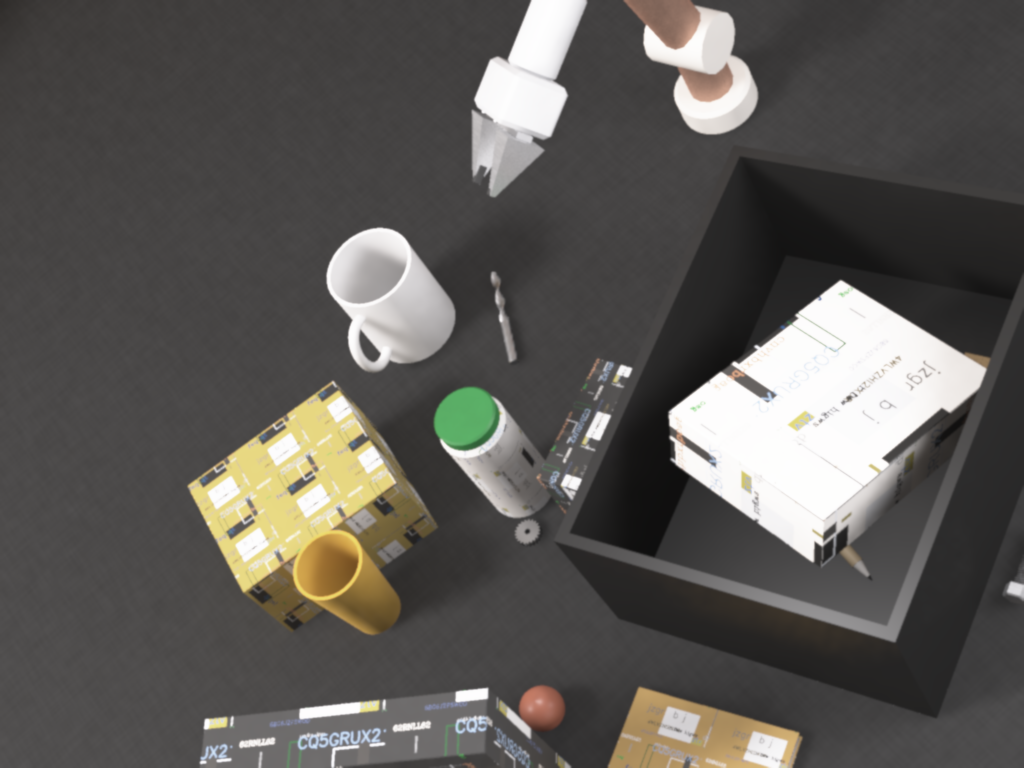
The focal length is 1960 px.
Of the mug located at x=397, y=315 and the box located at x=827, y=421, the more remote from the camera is the mug.
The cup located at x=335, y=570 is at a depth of 1.82 metres.
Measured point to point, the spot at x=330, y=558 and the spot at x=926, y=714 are 0.56 metres apart.
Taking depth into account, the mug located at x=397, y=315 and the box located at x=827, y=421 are 0.49 metres apart.
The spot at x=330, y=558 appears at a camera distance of 1.81 metres.
